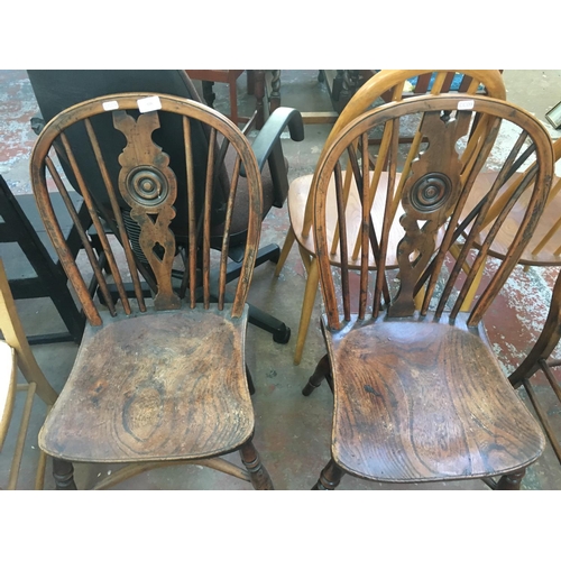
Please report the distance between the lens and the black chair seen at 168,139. 1.25 m.
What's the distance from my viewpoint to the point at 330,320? The point at 330,320 sits about 1.33 m away.
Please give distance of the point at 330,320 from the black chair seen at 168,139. Around 0.53 m, point to point.
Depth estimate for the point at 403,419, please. 1.19 m.
